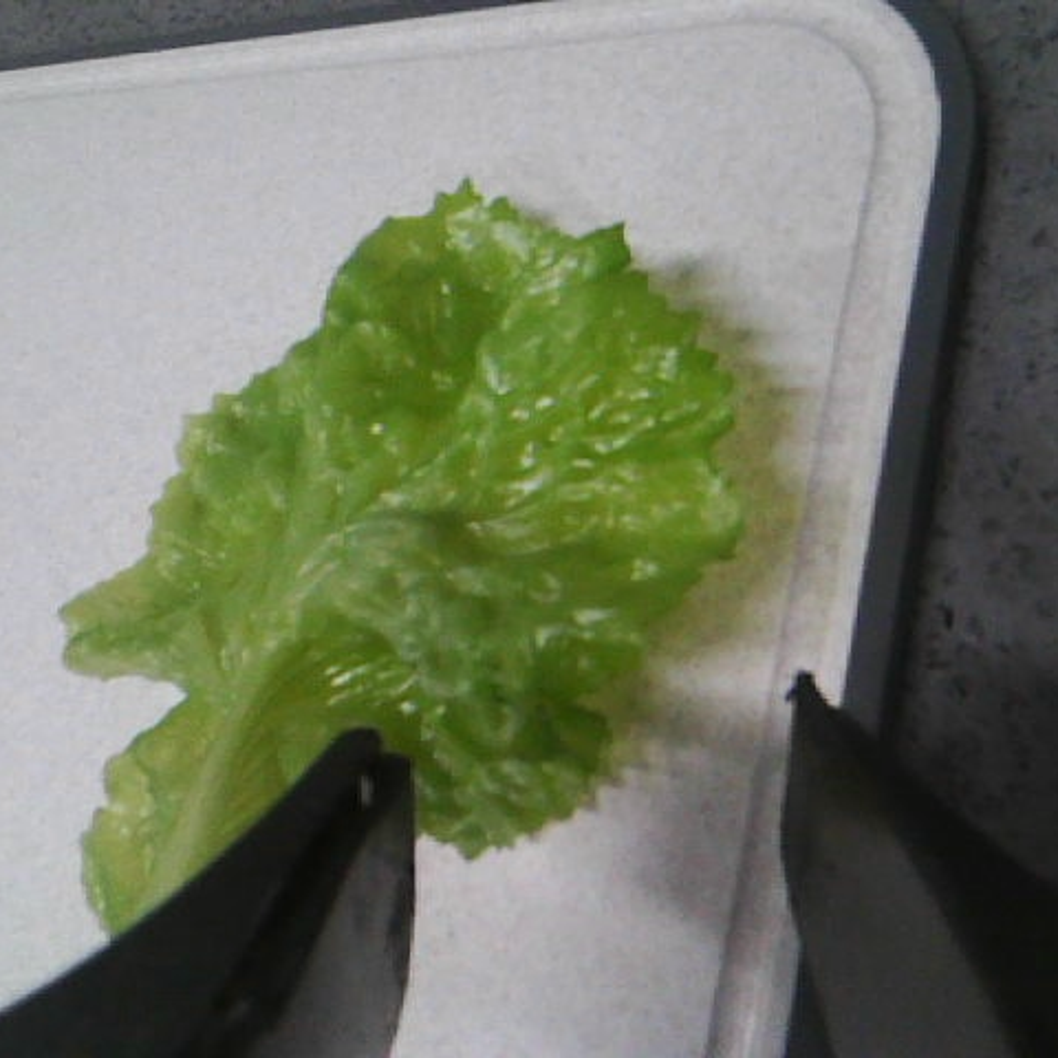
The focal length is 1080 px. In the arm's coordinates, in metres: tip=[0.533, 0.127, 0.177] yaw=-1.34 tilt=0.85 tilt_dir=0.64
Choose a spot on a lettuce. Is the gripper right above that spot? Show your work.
Lettuce: at (433, 530)
Where the gripper would land: (731, 840)
Offset right in the picture ≈ -0.034 m
Offset up in the picture ≈ 0.044 m
Picture right, in the arm's axes = (cos(yaw), sin(yaw)) = (cos(-1.34), sin(-1.34)) = (0.229, -0.973)
Picture up, in the arm's axes = (-sin(yaw), cos(yaw)) = (0.973, 0.229)
Move = offset right × picture right + offset up × picture up = -0.034 × (0.229, -0.973) + 0.044 × (0.973, 0.229) = (0.035, 0.043) m
Target = tip + move = (0.533, 0.127) + (0.035, 0.043) = (0.568, 0.170) m
Length of the move = √(0.035² + 0.043²) = 0.055 m
Lined up (within 0.02 m)? 0.055 ≥ 0.02, so no
